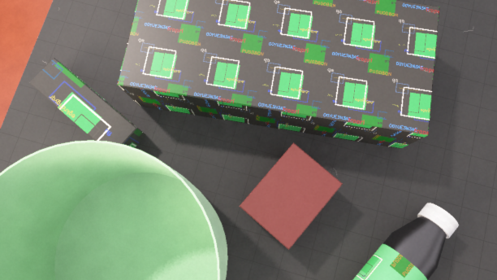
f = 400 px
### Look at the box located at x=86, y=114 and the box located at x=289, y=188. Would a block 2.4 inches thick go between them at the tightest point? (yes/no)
Yes.

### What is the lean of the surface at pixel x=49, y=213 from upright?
Approx. 4°.

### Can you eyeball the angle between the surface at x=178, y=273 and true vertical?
Approx. 90°.

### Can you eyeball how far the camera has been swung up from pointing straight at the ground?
Approx. 11°.

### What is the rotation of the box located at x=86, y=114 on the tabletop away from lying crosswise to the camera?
Approx. 40°.

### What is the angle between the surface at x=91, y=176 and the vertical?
Approx. 3°.

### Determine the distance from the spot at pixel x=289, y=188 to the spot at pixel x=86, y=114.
Approx. 7.4 inches.

